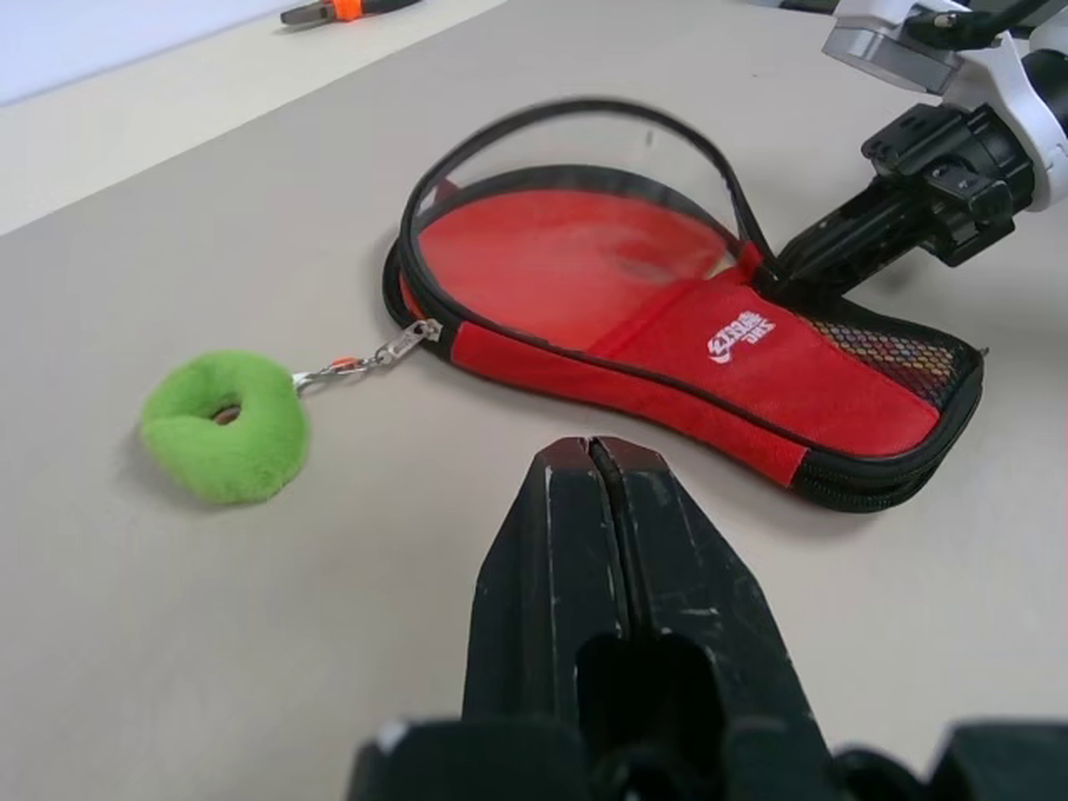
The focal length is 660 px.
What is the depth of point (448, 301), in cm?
26.0
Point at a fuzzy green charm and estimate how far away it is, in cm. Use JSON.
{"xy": [224, 424], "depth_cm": 23.3}
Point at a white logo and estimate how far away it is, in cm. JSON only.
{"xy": [751, 326], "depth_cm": 26.1}
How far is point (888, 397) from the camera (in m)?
0.240
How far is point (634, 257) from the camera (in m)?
0.293
